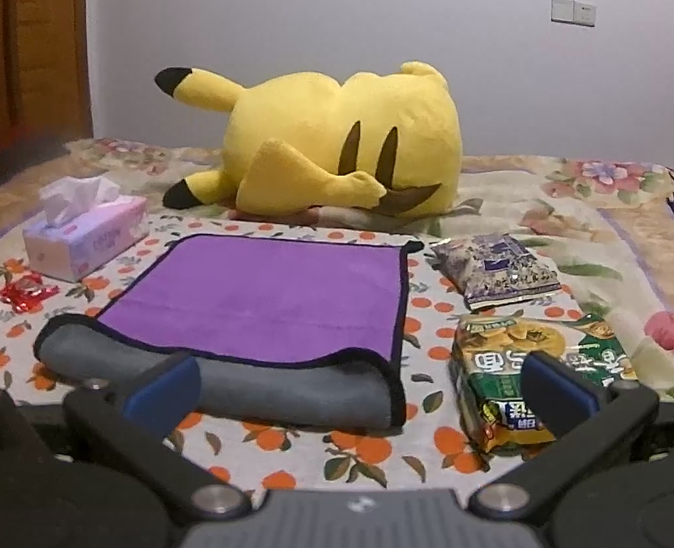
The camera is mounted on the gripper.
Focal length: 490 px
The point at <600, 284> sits 0.545m from the camera.
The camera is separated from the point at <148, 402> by 0.101m.
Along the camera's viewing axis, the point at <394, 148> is 0.689m out.
